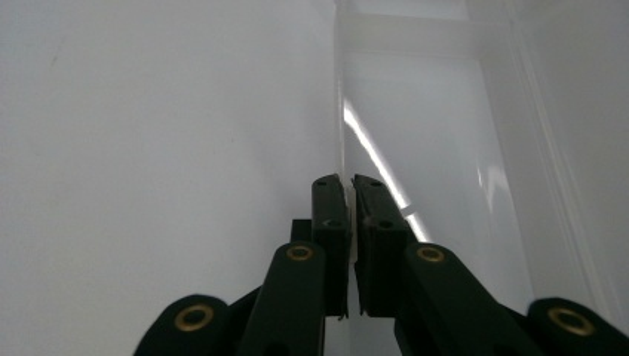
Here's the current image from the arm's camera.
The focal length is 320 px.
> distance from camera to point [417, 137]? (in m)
0.126
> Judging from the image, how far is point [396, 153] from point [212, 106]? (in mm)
80
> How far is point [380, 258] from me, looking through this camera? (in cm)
7.6
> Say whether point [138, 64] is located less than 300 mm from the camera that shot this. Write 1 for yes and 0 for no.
1
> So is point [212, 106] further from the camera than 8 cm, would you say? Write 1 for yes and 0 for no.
1
